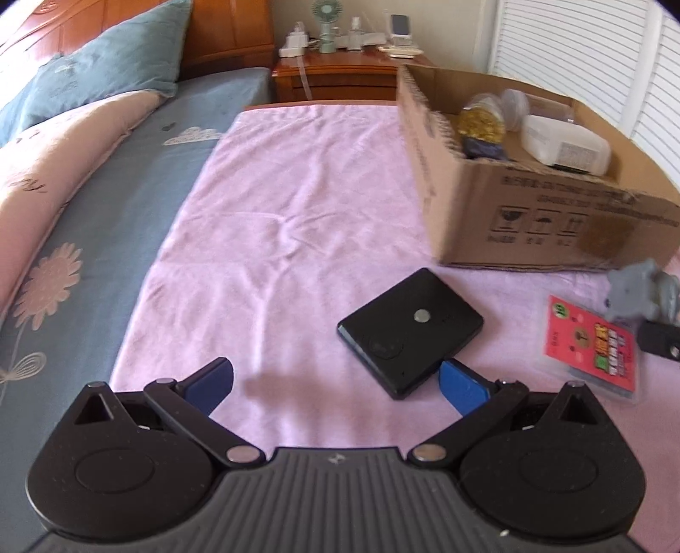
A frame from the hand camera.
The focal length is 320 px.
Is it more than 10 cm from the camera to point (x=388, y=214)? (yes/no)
Yes.
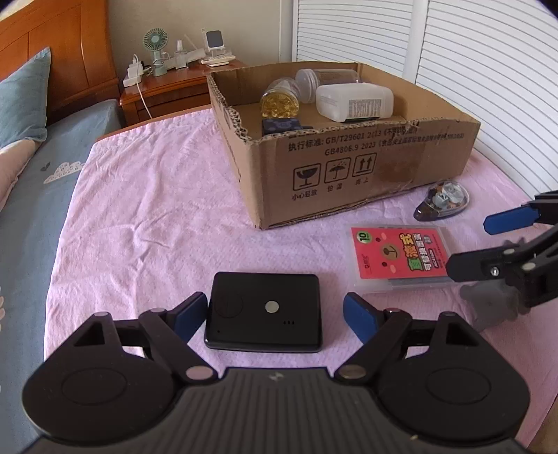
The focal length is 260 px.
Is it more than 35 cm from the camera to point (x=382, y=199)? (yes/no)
No.
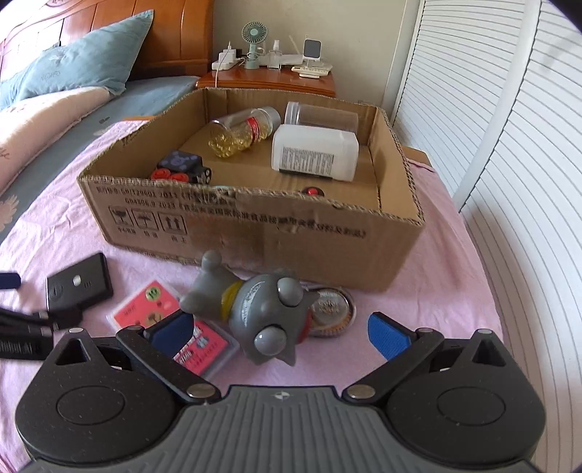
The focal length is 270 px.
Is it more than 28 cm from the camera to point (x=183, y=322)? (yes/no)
No.
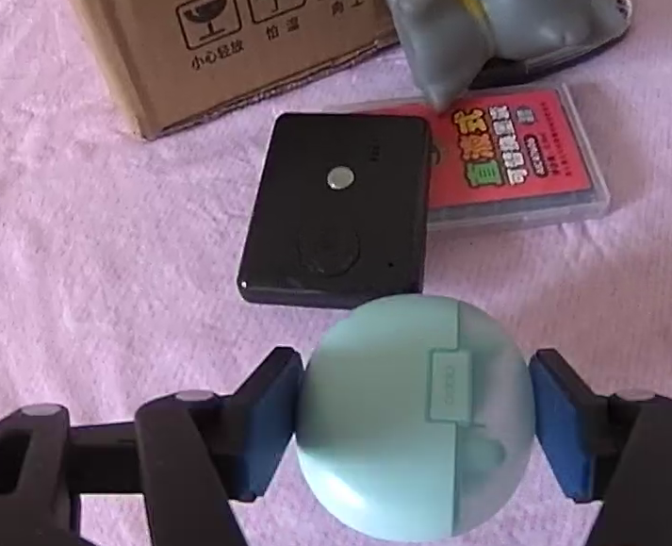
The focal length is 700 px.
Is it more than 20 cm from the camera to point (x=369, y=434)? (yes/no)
No.
